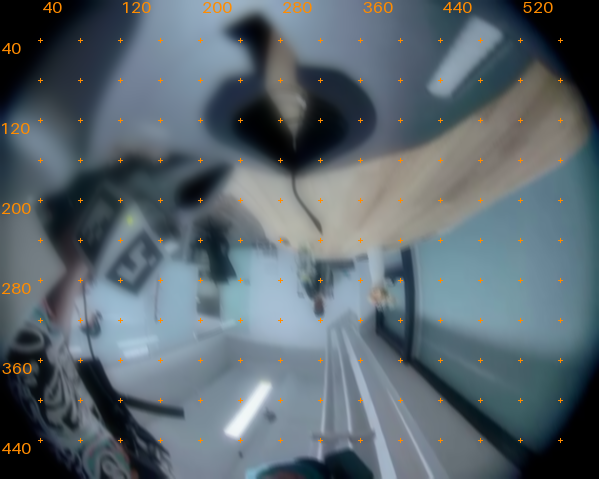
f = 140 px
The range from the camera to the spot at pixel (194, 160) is 0.11 m.
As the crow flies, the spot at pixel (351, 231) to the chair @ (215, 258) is 2.03 m.
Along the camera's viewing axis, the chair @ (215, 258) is 1.94 m out.
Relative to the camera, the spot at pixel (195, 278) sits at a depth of 2.73 m.
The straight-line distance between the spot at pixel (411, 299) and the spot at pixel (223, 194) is 2.25 m.
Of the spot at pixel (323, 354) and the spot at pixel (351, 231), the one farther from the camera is the spot at pixel (323, 354).
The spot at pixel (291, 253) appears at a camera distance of 3.40 m.
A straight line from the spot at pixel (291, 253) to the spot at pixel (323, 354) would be 2.50 m long.
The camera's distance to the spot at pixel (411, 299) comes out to 1.04 m.
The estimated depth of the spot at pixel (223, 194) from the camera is 1.50 m.
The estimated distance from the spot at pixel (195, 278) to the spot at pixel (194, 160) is 3.50 m.
